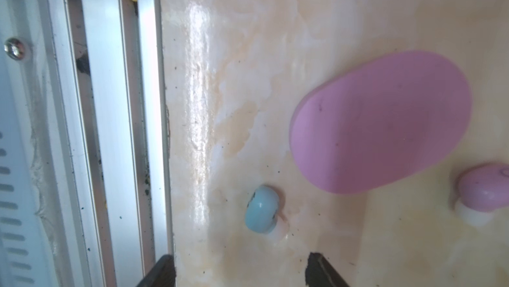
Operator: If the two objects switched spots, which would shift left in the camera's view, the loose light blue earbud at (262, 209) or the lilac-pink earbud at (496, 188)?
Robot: the lilac-pink earbud
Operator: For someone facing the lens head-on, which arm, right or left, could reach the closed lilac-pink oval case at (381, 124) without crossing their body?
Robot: left
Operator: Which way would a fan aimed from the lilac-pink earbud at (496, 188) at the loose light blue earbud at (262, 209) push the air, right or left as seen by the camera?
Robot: left
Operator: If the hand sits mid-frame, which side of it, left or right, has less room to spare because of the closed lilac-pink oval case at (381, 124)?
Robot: right
